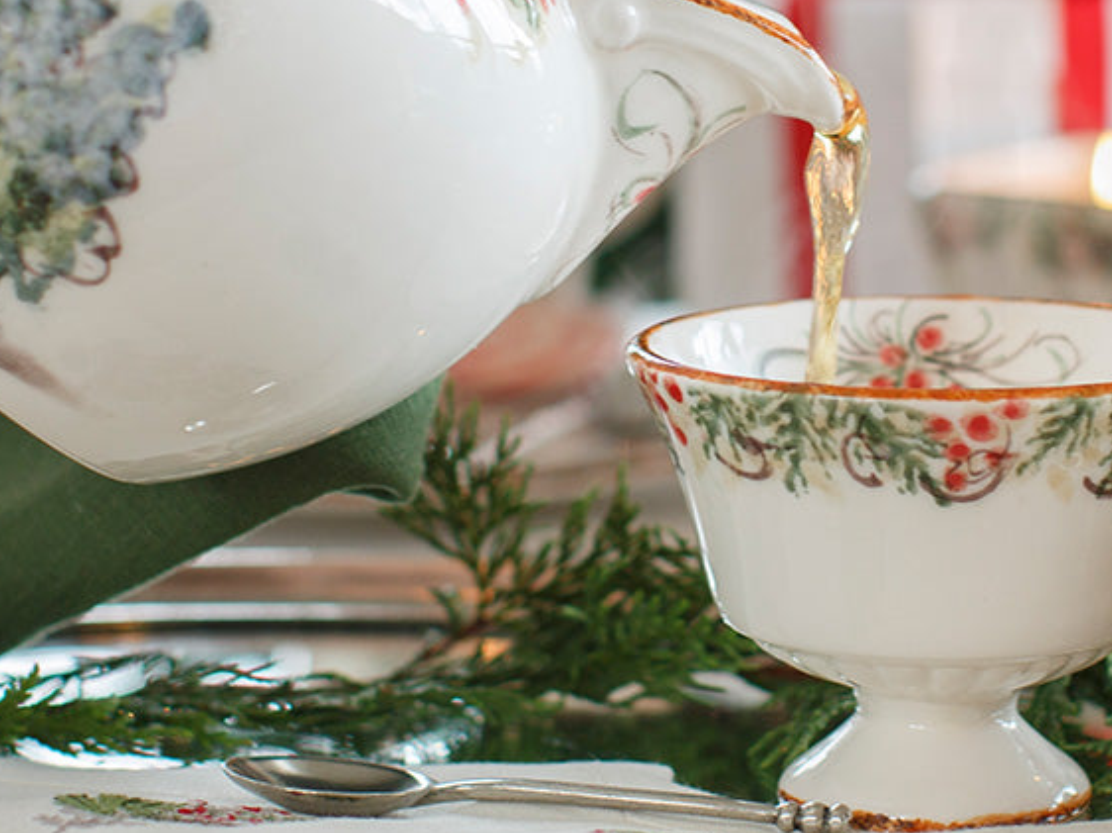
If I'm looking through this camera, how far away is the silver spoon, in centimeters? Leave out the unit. 59.8
